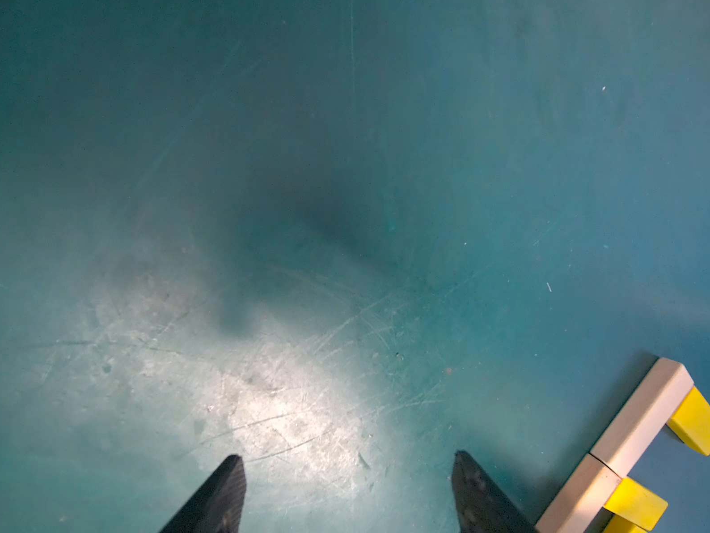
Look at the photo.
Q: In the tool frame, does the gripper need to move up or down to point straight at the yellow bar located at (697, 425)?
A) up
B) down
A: B) down
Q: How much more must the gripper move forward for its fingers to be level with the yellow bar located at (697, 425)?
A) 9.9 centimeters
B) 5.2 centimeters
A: A) 9.9 centimeters
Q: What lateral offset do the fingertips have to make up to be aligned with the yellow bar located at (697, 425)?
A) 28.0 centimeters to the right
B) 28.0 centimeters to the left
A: A) 28.0 centimeters to the right
